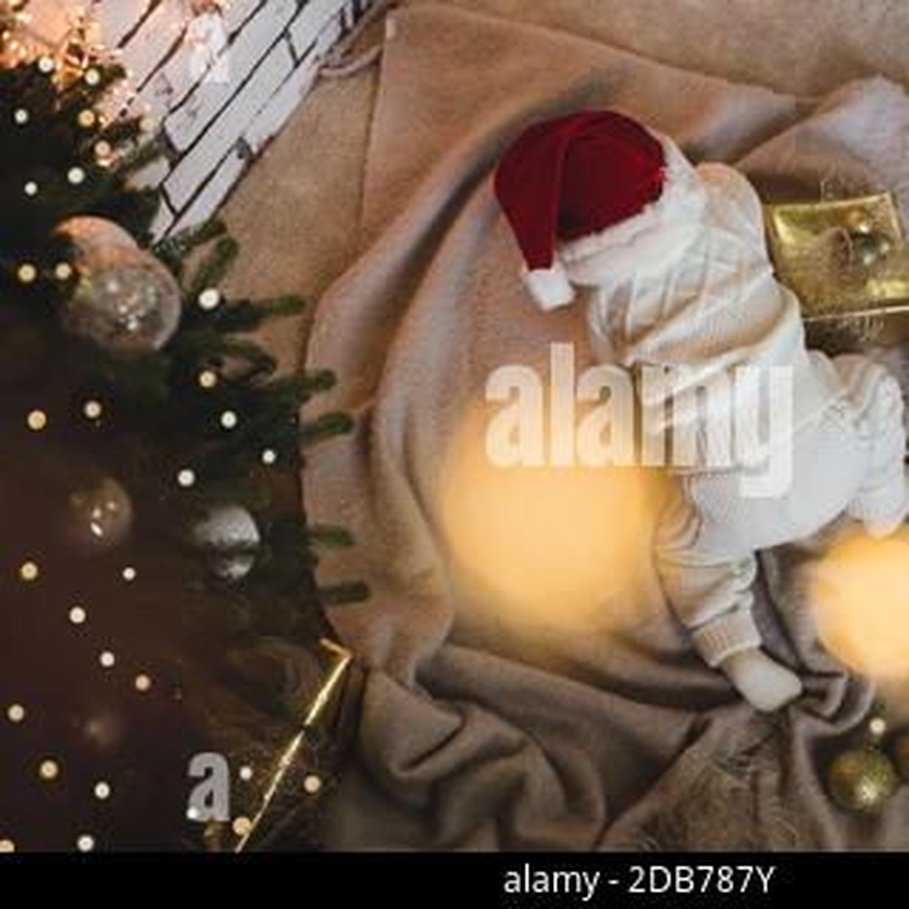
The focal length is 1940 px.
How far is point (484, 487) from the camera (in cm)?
207.9
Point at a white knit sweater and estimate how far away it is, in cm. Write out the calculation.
Location: (697, 305)
Edges: (663, 140), (776, 441)
Apparent size = √((776 − 663)² + (441 − 140)²) = 322 px
Real size ≈ 30.7 cm
Distance = focal length × real size ÷ apparent size = 1940 × 30.7 ÷ 322 = 185.0 cm
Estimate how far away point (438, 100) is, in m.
2.309
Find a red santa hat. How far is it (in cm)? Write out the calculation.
Location: (575, 188)
Edges: (524, 276), (632, 120)
Apparent size = √((632 − 524)² + (276 − 120)²) = 190 px
Real size ≈ 17.5 cm
Distance = focal length × real size ÷ apparent size = 1940 × 17.5 ÷ 190 = 178.7 cm
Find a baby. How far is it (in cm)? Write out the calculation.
Location: (705, 333)
Edges: (580, 117), (796, 691)
Apparent size = √((796 − 580)² + (691 − 117)²) = 613 px
Real size ≈ 58.9 cm
Distance = focal length × real size ÷ apparent size = 1940 × 58.9 ÷ 613 = 186.4 cm
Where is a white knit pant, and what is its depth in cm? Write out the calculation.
Location: (802, 509)
Edges: (671, 606), (899, 396)
Apparent size = √((899 − 671)² + (606 − 396)²) = 310 px
Real size ≈ 31.2 cm
Distance = focal length × real size ÷ apparent size = 1940 × 31.2 ÷ 310 = 195.3 cm
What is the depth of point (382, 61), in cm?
234.7
